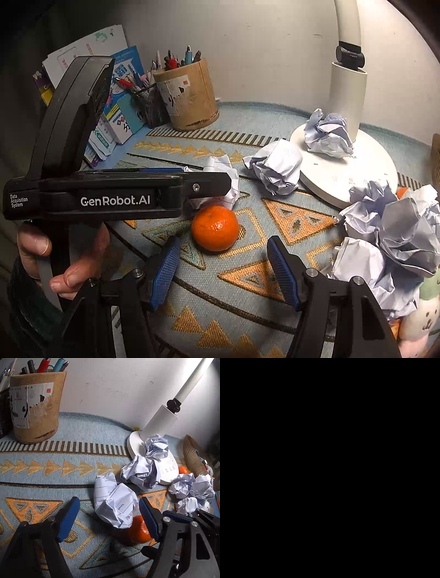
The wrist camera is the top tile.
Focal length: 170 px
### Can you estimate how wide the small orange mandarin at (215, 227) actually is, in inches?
Maybe 1.5 in.

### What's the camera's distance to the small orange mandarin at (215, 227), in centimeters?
The camera is 12.9 cm from the small orange mandarin at (215, 227).

